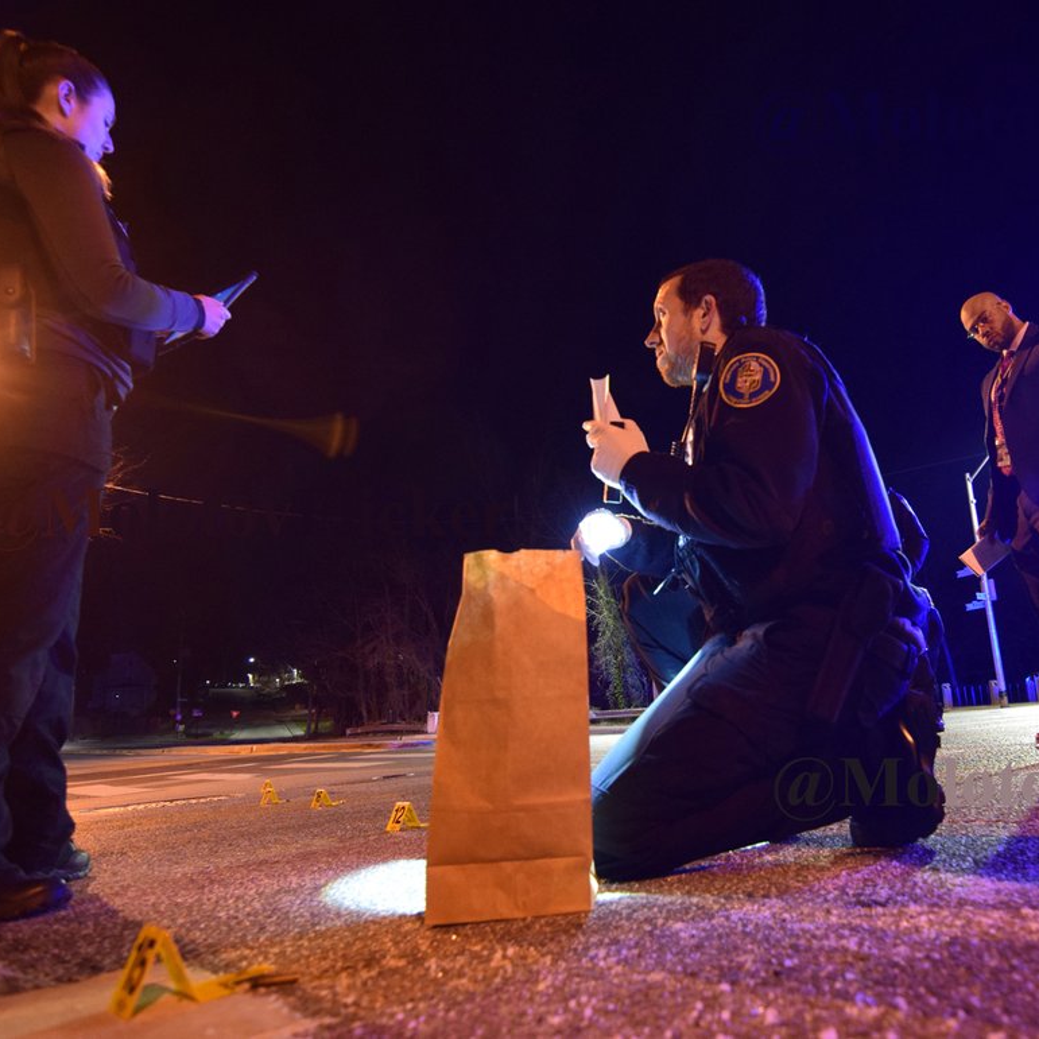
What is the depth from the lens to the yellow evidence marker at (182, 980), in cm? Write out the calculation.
Edge pixels: (121, 970), (273, 970)
Physical span across the line of sight ≈ 18.5 cm
Span in the image = 273 − 121 = 152 px
Focal length ≈ 840 px
Depth = focal length × physical span ÷ span in the image = 840 × 18.5 ÷ 152 = 102.2 cm
